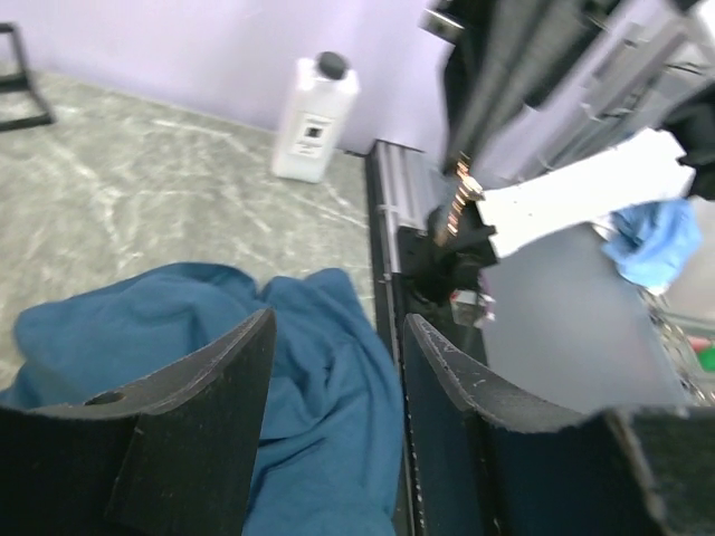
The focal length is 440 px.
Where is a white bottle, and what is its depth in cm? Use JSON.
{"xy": [318, 106], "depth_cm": 52.1}
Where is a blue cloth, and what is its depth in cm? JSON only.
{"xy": [656, 239], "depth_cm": 75.7}
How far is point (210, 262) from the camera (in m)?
0.502
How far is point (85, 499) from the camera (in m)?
0.053
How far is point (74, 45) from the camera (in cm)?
58.3
